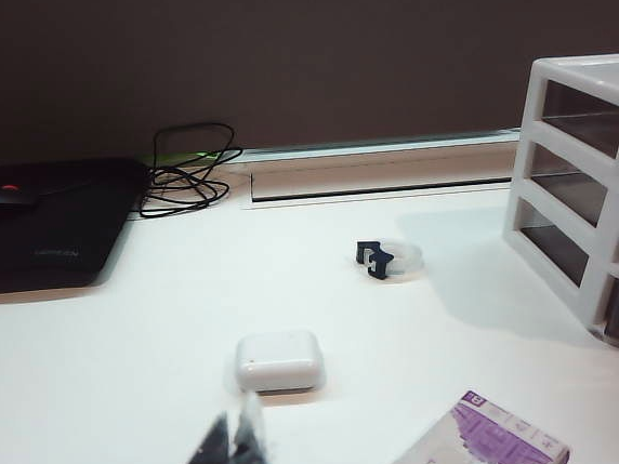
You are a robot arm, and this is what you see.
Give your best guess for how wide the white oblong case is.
Close to 1.5 inches.

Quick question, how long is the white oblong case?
2.2 inches end to end.

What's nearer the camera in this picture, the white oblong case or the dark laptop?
the white oblong case

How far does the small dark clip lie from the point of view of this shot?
Approximately 16.3 inches.

